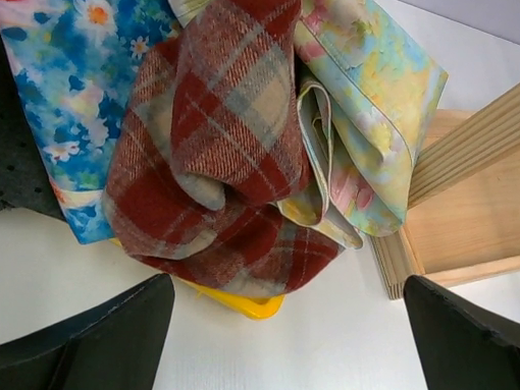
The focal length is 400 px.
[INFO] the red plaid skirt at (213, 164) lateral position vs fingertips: 0.045 meters left
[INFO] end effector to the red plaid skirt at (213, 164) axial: 0.090 meters
